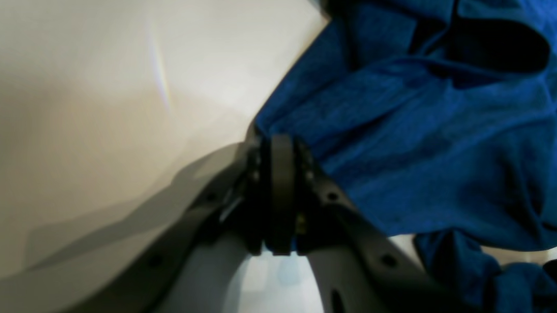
Question: The spot at [479, 240] and the spot at [202, 139]: which is further from the camera? Answer in JSON.
Answer: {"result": "spot at [479, 240]"}

Question: Compute the depth of the spot at [108, 2] in camera coordinates. I need it in m. Answer in JSON.
Answer: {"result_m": 0.113}

Question: The spot at [108, 2] to the spot at [479, 240], how far (m)? Answer in JSON.
Answer: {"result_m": 0.255}

Question: Could you estimate how far the spot at [277, 197] is from the camera (m)? Answer in JSON.
Answer: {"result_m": 0.098}

Question: Which of these two is further from the camera: the spot at [415, 28], the spot at [255, 128]? Answer in JSON.
Answer: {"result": "spot at [415, 28]"}

Question: How far does the spot at [255, 128] sit from the spot at [415, 28] (m)? Answer in JSON.
Answer: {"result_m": 0.119}

Question: From this vantage point, how far off is the spot at [289, 306] (m)? Answer in JSON.
Answer: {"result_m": 0.141}

